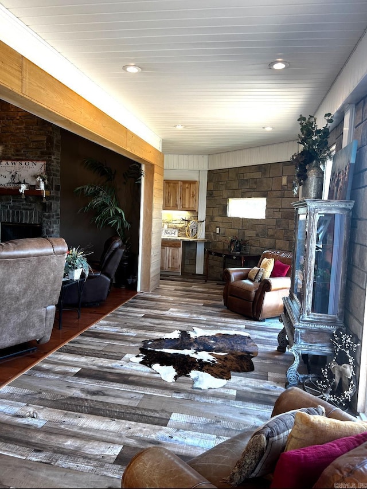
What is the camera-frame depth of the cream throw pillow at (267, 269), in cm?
523.4
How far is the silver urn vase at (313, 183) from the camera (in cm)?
318.9
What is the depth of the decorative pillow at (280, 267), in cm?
519.5
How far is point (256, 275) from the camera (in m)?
5.39
